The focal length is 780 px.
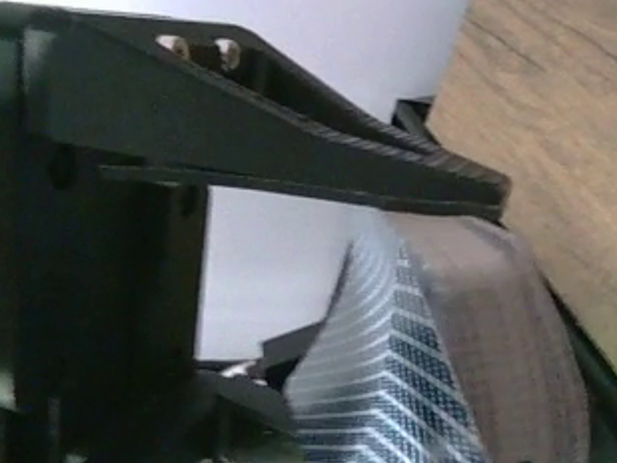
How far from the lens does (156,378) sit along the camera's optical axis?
0.614 ft

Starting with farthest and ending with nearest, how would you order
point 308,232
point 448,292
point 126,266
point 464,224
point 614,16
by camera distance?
1. point 308,232
2. point 614,16
3. point 126,266
4. point 464,224
5. point 448,292

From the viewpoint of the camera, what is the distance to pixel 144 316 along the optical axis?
17.9 cm

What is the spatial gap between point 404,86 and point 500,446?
53.5cm

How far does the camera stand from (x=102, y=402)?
16.8 cm

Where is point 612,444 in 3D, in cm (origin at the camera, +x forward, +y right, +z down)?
(34.4, 13.8, 9.7)

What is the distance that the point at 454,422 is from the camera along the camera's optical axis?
0.326ft

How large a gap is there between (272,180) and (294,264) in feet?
1.889

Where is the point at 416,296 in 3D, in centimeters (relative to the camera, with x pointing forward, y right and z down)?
(10.7, 1.5, 0.9)

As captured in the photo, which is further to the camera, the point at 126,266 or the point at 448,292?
the point at 126,266

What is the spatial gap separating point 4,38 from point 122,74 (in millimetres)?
20

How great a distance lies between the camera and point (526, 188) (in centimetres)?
43.9

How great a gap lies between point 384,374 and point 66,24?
7.3 cm

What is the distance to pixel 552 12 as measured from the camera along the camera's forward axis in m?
0.426

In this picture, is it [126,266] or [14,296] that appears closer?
[14,296]

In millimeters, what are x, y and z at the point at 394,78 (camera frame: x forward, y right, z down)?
(608, 68, -120)

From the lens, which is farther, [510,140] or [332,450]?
[510,140]

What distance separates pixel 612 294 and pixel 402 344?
28.3 cm

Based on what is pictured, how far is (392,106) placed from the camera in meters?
0.622

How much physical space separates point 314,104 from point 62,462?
0.287 feet

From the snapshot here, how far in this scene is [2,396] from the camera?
0.143 meters

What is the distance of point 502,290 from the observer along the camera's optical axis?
100 millimetres

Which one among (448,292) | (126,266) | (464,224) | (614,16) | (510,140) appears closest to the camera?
(448,292)
